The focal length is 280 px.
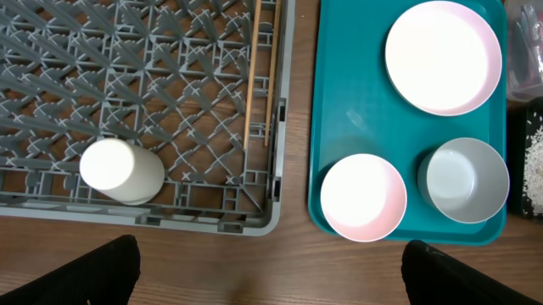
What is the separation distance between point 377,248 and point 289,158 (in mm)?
193

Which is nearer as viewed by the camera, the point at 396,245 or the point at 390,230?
the point at 390,230

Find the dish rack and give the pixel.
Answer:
(285, 127)

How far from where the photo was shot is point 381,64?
443 millimetres

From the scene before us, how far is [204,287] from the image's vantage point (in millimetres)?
406

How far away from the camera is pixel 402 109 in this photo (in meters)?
0.437

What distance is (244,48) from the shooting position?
42.0 cm

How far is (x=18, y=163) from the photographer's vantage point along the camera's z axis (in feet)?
1.170

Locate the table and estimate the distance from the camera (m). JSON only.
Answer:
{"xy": [297, 254], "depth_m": 0.414}

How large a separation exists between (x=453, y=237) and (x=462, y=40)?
317 mm

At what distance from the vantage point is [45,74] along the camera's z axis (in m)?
0.395

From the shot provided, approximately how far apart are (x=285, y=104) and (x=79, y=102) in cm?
31.4

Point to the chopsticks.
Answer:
(271,77)

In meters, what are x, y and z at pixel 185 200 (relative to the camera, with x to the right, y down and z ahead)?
(-0.127, 0.069, 0.402)

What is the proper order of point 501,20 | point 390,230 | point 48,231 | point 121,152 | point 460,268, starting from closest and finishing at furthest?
point 460,268, point 121,152, point 390,230, point 48,231, point 501,20

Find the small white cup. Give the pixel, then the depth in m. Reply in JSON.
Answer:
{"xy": [119, 169], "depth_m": 0.288}

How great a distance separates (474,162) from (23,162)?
64.4 centimetres

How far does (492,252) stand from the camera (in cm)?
42.4

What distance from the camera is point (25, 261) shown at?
0.400m

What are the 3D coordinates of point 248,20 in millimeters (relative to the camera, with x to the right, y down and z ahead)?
(-34, -184, 382)

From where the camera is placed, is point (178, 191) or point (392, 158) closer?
point (178, 191)
